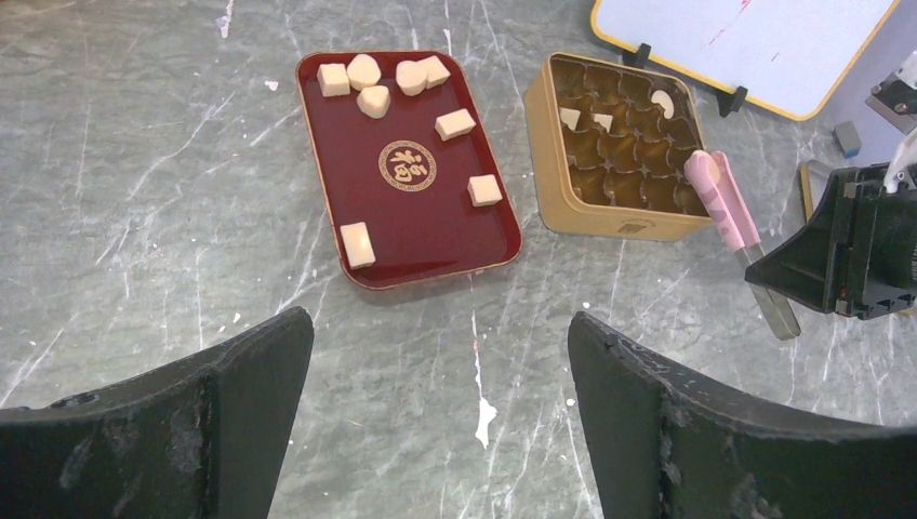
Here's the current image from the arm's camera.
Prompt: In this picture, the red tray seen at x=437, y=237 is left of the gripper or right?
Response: left

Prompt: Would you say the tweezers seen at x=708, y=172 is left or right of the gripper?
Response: right

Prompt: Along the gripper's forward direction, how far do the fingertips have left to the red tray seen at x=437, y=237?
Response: approx. 0.207 m

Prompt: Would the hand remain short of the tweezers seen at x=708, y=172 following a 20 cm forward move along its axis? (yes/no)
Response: yes

